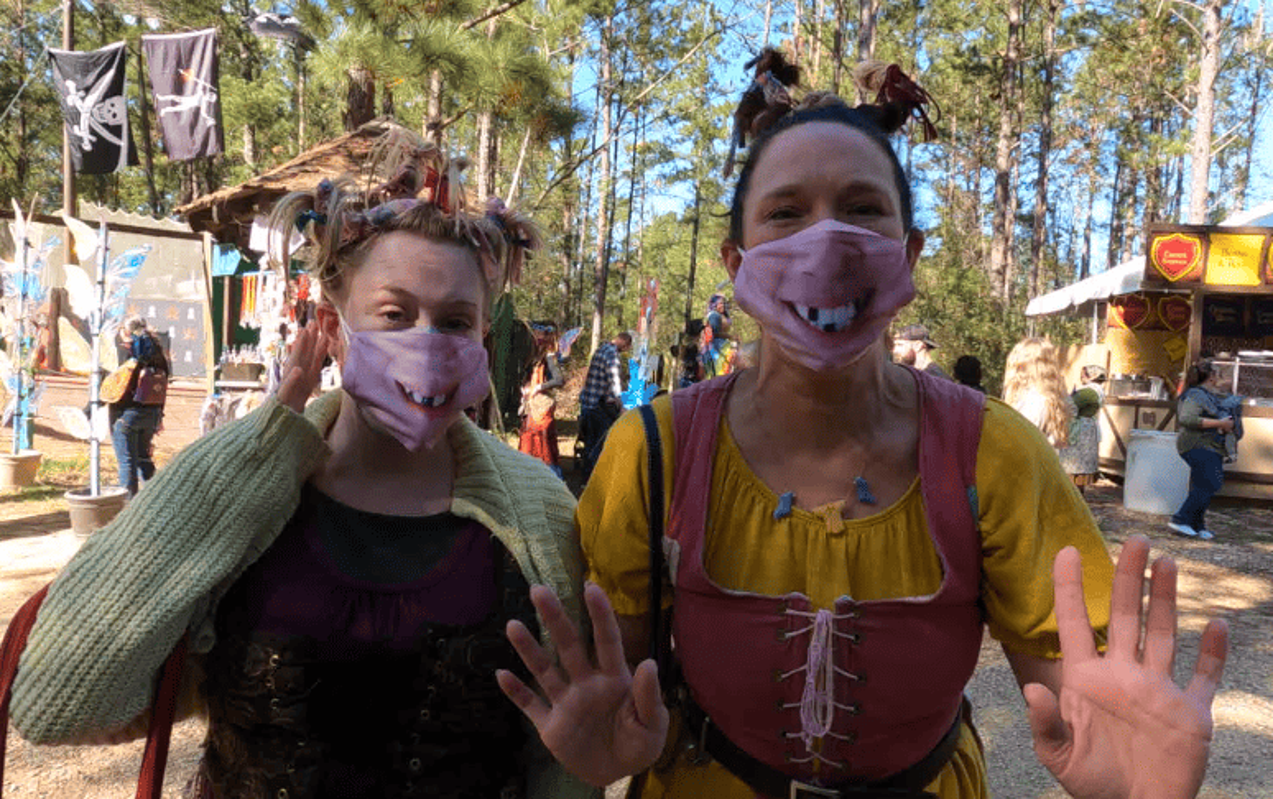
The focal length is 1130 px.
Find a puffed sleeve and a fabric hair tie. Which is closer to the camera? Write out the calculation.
Puffed sleeve: pixel (1030, 535), depth ≈ 90.3 cm
Fabric hair tie: pixel (898, 92), depth ≈ 106.0 cm
Compare the depths: 90.3 < 106.0
Closer to the camera: puffed sleeve
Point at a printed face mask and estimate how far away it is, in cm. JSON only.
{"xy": [824, 291], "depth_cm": 94.6}
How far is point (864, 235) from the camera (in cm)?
95.1
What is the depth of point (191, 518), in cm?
100.3
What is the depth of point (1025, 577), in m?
0.906
